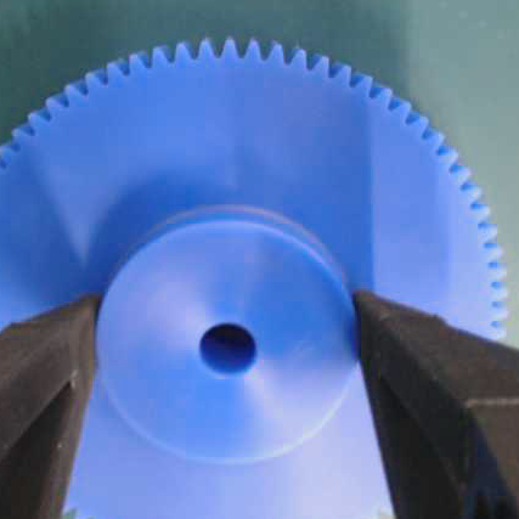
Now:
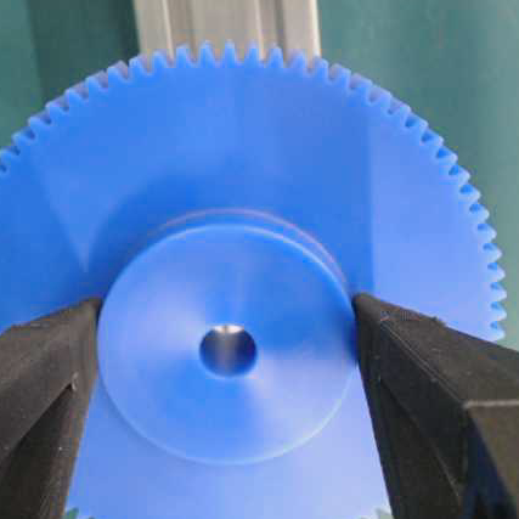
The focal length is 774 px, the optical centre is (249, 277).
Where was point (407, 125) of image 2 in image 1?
moved
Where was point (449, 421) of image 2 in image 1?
on the gripper
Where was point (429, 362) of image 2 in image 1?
on the gripper
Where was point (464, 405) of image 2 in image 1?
on the gripper
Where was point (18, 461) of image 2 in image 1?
on the gripper
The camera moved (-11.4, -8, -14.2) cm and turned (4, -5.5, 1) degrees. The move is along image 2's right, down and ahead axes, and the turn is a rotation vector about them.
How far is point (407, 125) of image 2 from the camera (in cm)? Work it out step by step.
Match in image 1: it moved, so can't triangulate
Depth ≈ 16.2 cm
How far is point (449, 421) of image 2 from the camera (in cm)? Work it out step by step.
Match in image 1: it moves with the camera, so can't triangulate
Depth ≈ 10.5 cm
